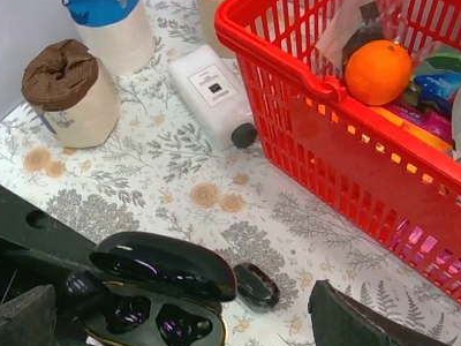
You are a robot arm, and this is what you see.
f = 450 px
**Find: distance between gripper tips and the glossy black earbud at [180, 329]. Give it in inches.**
0.7 in

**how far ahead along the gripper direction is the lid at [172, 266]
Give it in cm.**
1.0 cm

